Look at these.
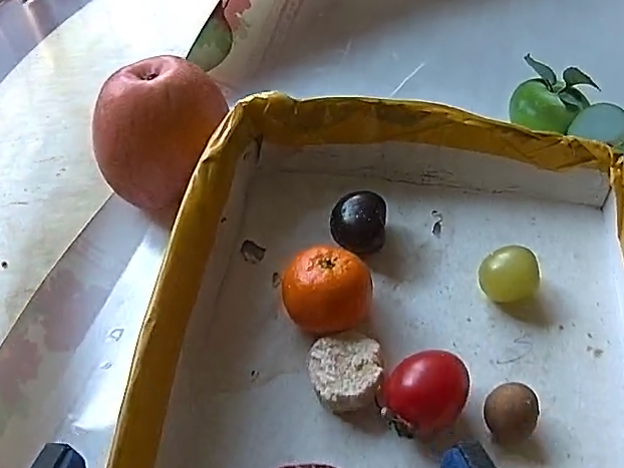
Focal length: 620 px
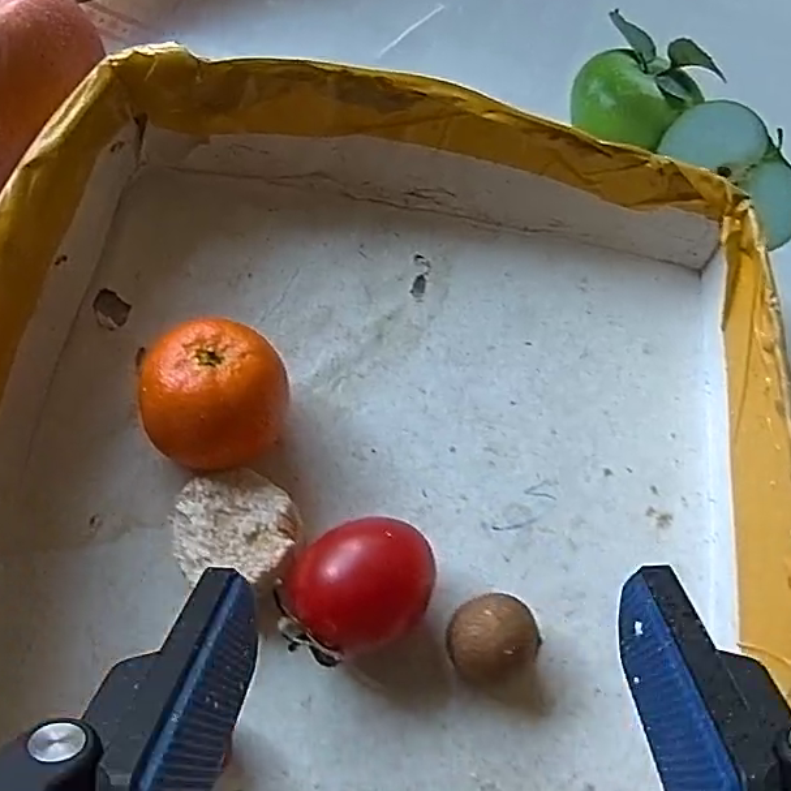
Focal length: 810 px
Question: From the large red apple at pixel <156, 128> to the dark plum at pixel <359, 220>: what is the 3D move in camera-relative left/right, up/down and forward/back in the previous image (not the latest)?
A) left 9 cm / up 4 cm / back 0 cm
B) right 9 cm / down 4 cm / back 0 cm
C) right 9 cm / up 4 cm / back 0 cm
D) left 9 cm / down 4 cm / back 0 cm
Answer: B

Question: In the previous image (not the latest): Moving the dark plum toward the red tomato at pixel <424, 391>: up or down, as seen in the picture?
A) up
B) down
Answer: B

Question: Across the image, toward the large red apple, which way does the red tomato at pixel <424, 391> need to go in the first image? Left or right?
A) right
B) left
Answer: B

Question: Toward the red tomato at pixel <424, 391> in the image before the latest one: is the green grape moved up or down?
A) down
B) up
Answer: A

